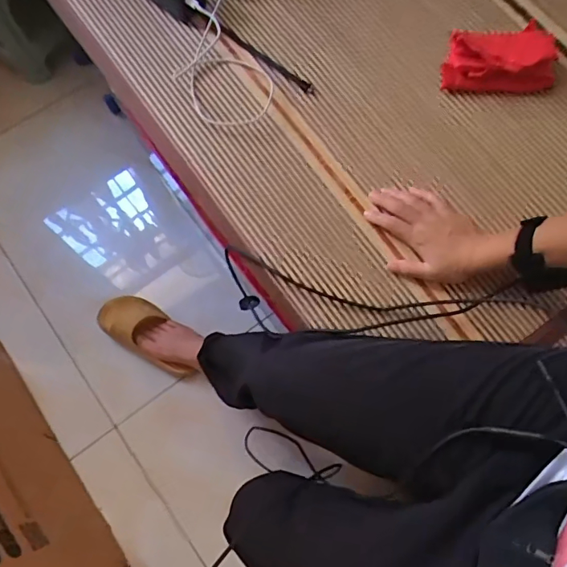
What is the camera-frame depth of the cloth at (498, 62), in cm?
66.0
